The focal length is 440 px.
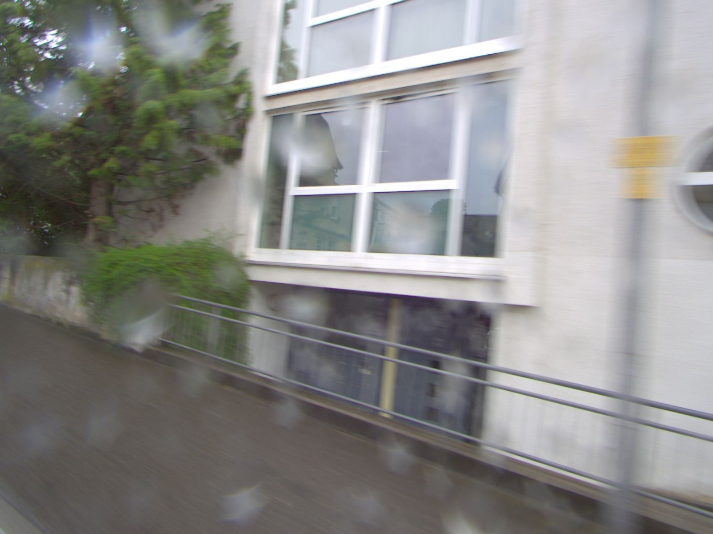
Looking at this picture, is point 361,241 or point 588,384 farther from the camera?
point 361,241

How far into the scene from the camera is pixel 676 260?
14.6ft

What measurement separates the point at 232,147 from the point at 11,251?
6927 millimetres

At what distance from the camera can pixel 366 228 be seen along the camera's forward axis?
647 centimetres

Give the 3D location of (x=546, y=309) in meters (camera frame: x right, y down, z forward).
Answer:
(2.24, 0.48, 5.06)

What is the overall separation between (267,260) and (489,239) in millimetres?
3724

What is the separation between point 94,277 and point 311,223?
3165mm

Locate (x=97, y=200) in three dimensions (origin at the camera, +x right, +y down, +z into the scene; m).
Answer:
(-4.98, -1.22, 8.85)

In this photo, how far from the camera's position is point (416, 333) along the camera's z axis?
6.99 meters

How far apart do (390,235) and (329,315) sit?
12.0 ft

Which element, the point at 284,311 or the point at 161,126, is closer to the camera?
the point at 161,126

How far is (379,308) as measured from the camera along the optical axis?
8977 millimetres

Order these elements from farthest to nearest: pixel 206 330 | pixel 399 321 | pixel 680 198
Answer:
pixel 399 321 → pixel 206 330 → pixel 680 198

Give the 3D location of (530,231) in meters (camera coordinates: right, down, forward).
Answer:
(2.06, -0.41, 5.09)

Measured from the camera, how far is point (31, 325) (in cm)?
751

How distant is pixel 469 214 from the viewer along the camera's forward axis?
5.60m

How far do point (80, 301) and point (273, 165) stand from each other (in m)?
3.73

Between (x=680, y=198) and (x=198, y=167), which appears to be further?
(x=198, y=167)

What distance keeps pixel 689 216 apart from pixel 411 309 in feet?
12.7

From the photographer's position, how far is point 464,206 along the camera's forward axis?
5.67 metres

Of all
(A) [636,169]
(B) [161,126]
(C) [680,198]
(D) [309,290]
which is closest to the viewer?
(A) [636,169]

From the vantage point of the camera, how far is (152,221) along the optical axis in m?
9.26

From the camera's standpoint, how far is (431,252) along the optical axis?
581 centimetres
